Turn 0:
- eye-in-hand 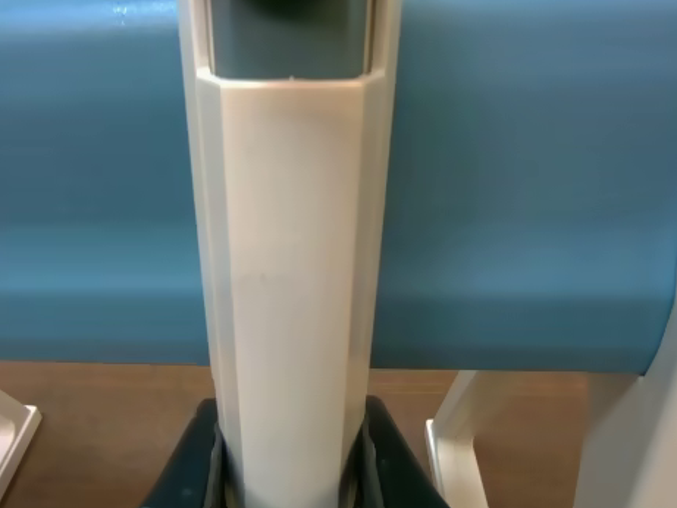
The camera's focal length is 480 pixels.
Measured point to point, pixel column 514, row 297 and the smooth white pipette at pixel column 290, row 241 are 5 centimetres apart.
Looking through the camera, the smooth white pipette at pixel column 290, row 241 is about 6 centimetres away.
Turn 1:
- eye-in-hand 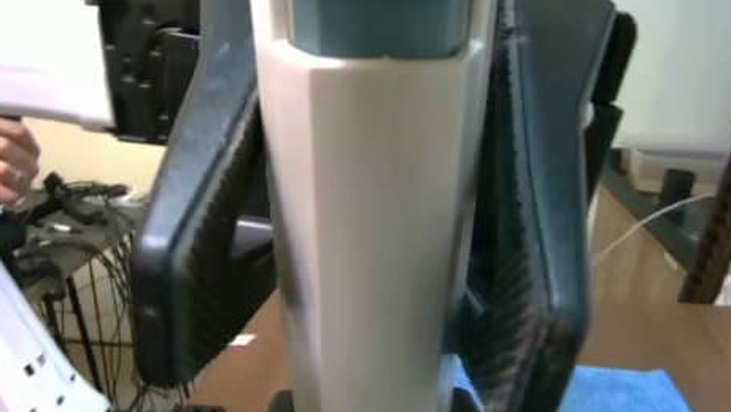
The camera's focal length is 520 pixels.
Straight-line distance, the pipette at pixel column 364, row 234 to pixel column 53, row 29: 24 centimetres.
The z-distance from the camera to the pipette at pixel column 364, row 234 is 6 centimetres.
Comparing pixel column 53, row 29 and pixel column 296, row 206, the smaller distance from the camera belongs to pixel column 296, row 206.
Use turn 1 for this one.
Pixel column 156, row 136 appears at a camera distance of 23 centimetres.
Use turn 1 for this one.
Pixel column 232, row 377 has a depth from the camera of 66 centimetres.
